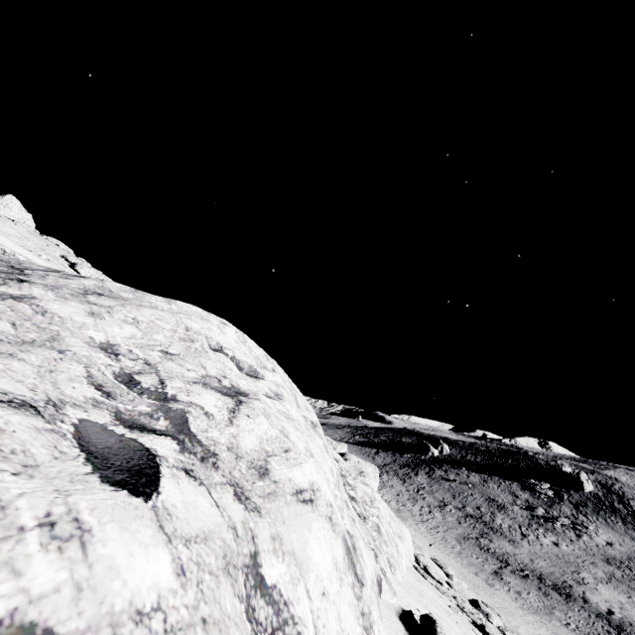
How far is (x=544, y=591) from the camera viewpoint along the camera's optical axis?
966 inches

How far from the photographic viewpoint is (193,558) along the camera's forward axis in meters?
2.33

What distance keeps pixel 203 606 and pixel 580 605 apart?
35197mm

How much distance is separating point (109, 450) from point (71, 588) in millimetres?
1207

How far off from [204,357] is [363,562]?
4090 mm

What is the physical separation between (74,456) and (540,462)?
241ft

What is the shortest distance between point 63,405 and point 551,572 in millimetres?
40897

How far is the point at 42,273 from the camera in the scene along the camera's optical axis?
5.43 m

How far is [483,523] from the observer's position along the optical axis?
37.9 m

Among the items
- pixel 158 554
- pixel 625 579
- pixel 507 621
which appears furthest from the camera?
pixel 625 579

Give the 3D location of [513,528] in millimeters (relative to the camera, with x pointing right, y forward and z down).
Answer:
(23280, 37719, 25048)

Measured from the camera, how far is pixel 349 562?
4.27 m

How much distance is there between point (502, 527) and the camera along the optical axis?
37.6m

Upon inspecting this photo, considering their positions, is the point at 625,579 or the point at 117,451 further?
the point at 625,579

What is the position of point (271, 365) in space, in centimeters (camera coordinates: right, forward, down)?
(-110, 759, 115)

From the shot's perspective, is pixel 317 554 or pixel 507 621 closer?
pixel 317 554

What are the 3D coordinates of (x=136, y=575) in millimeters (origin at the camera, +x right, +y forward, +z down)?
(-1054, 1848, 1504)

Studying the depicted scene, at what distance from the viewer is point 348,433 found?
77875 mm

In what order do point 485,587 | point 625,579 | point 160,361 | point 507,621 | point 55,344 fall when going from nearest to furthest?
1. point 55,344
2. point 160,361
3. point 507,621
4. point 485,587
5. point 625,579

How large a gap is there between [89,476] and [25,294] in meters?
3.23

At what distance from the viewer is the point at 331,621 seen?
3209 millimetres

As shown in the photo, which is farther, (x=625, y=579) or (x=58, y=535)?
(x=625, y=579)

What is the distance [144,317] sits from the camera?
536cm
